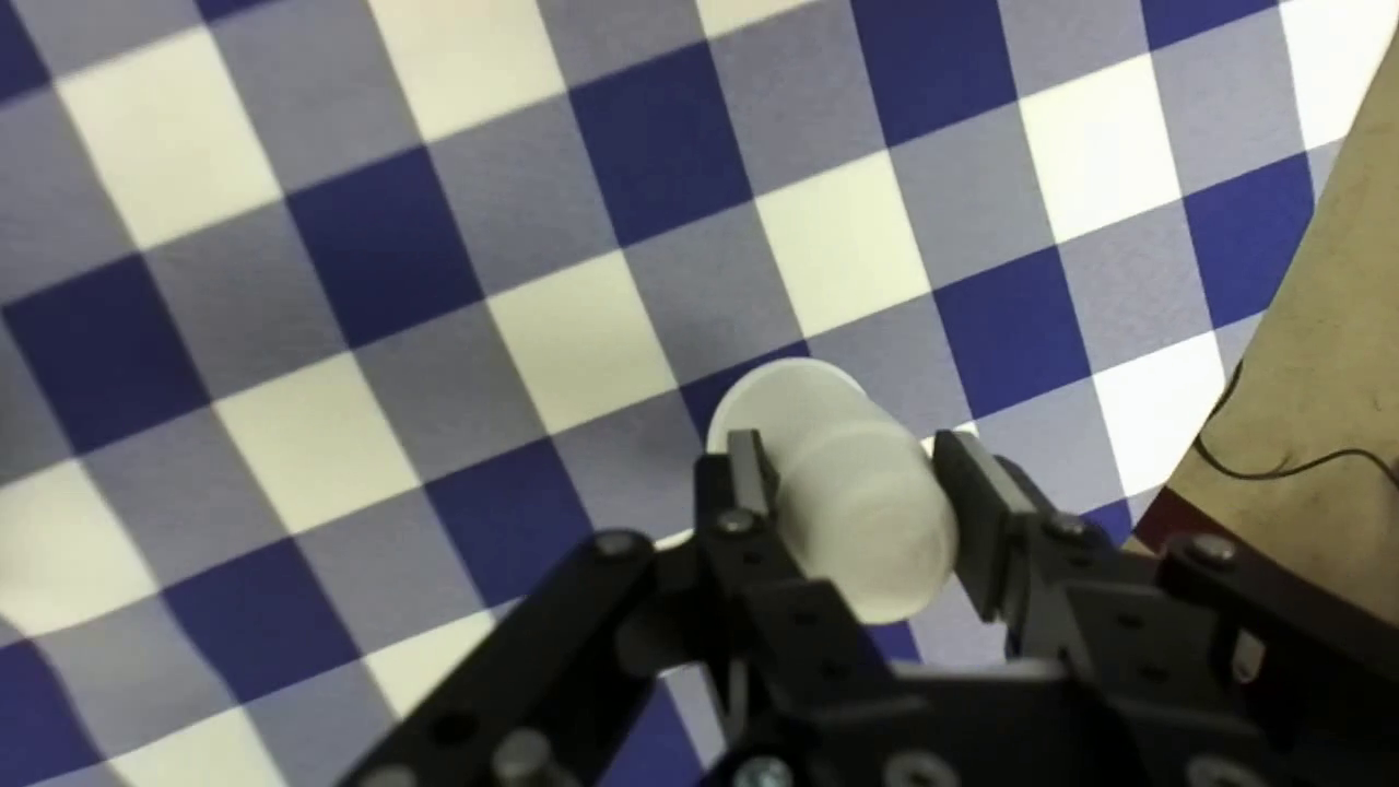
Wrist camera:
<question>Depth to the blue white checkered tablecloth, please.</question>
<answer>22.8 centimetres</answer>
